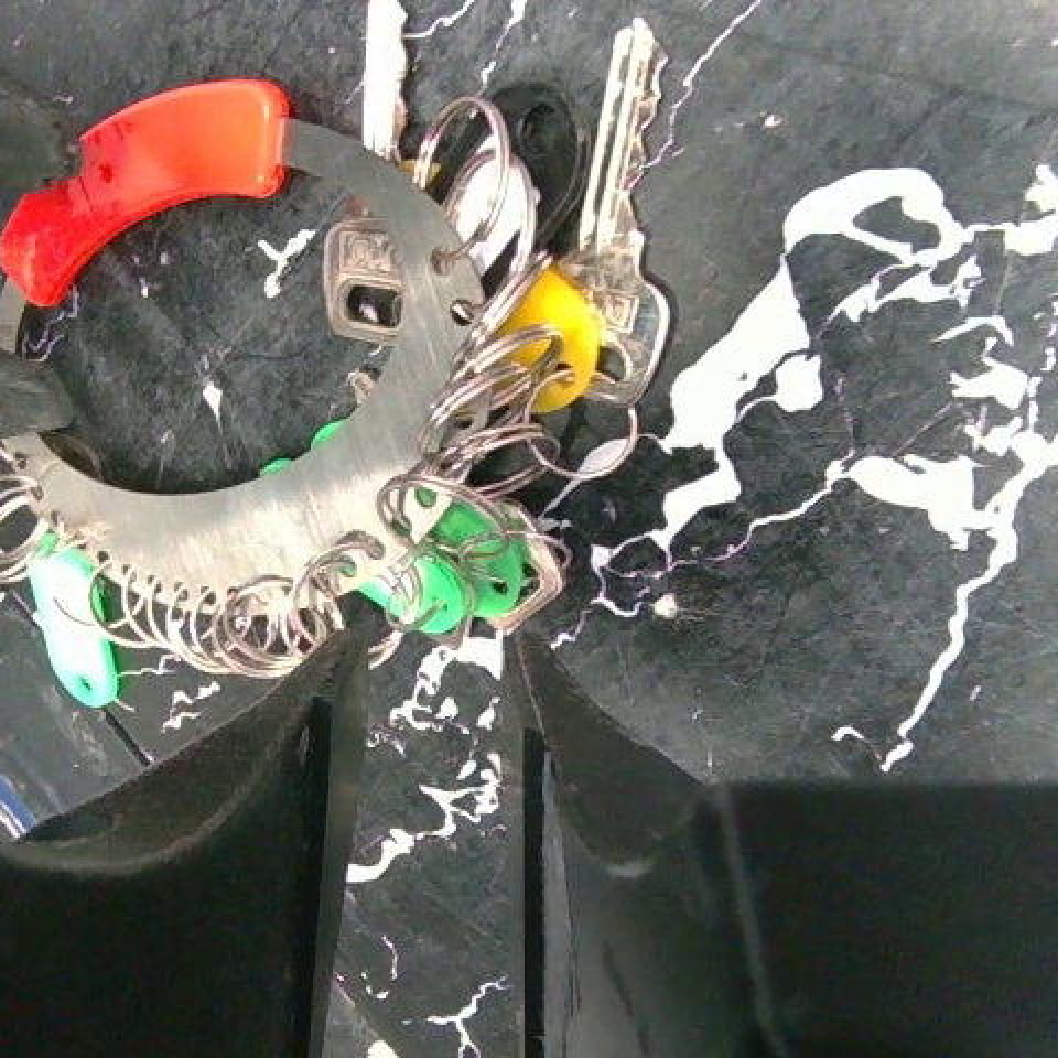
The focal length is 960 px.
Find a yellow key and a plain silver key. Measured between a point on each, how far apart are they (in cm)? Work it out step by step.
Yellow key: at (556, 307), depth ≈ 14.3 cm
Plain silver key: at (602, 263), depth ≈ 14.4 cm
Gap across the image ≈ 1.0 cm
Depth gap = 14.4 - 14.3 = 0.1 cm
Straight-line distance = √(gap across the image² + depth gap²) = √(1.0² + 0.1²) = 1.0 cm
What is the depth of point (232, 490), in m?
0.183
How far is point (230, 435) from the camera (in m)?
0.193
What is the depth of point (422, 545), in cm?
16.4
